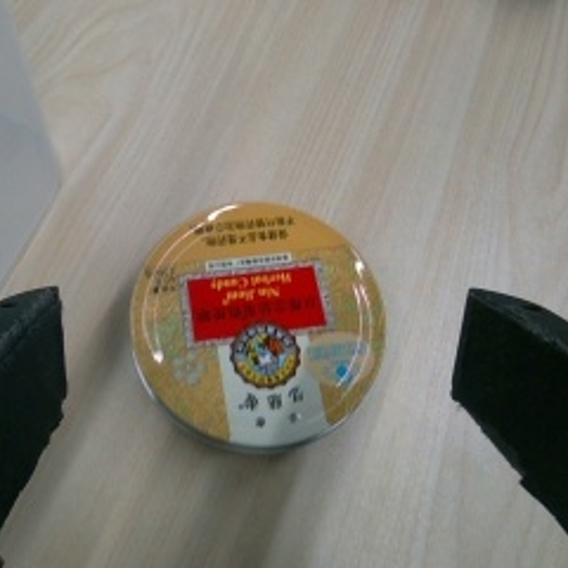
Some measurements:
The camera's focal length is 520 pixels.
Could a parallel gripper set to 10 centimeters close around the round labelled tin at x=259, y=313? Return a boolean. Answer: true
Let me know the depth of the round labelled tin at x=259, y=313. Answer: About 140 millimeters.
